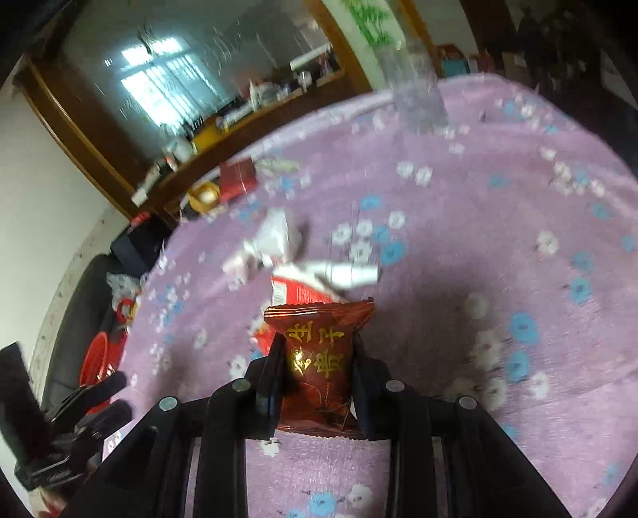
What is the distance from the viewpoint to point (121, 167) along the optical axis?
935mm

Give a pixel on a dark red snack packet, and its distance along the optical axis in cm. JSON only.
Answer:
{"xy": [319, 359], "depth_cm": 9.6}

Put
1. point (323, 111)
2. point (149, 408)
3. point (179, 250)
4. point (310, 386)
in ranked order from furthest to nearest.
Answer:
point (323, 111)
point (179, 250)
point (149, 408)
point (310, 386)

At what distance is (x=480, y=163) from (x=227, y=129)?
32.29 inches

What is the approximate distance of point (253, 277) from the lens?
287mm

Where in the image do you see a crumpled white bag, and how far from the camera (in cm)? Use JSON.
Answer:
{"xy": [271, 241], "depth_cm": 24.6}

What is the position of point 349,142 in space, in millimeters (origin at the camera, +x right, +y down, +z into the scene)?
(62, -237, 387)

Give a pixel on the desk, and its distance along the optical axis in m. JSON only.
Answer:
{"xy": [499, 223], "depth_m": 0.171}

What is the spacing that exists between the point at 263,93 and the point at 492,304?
0.864m

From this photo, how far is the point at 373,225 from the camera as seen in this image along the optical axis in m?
0.247

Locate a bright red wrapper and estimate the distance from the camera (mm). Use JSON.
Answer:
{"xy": [297, 291], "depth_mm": 207}

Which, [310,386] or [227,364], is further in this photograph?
[227,364]

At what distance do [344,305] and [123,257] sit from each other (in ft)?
4.563

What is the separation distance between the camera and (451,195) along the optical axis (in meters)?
0.217

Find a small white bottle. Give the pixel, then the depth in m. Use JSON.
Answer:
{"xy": [351, 274], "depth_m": 0.210}

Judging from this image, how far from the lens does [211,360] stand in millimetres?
243

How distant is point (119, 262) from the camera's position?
3.526 ft

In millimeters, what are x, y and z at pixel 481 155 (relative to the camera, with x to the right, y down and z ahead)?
(207, -149, 225)

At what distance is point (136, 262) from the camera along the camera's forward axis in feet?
3.460

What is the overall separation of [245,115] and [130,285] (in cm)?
96.9

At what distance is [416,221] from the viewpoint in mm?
222

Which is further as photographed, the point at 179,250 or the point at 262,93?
the point at 262,93
